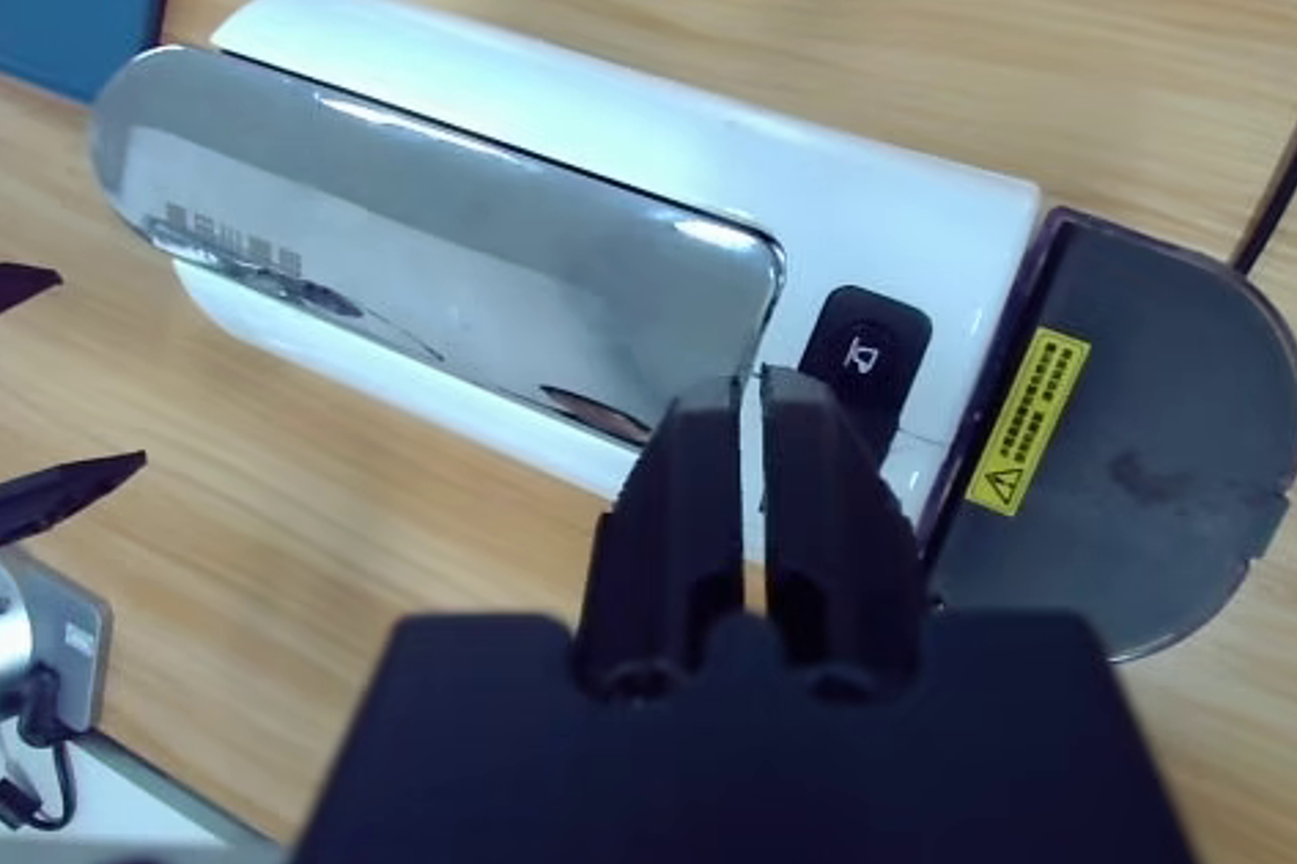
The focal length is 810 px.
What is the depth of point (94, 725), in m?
0.55
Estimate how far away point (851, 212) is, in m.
0.15
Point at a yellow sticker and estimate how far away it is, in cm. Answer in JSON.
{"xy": [1057, 357], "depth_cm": 19.0}
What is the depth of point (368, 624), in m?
0.47
